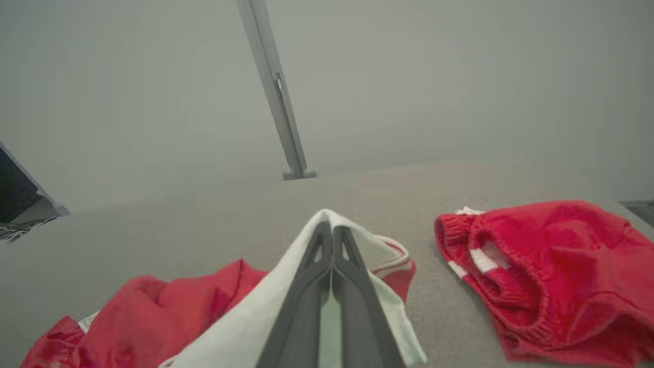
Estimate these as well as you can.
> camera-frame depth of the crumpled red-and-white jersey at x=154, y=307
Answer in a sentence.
The camera is 19.4 centimetres from the crumpled red-and-white jersey at x=154, y=307.
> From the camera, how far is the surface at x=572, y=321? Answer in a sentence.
Its depth is about 14.7 centimetres.
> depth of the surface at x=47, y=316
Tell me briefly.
Roughly 27.7 centimetres from the viewpoint.
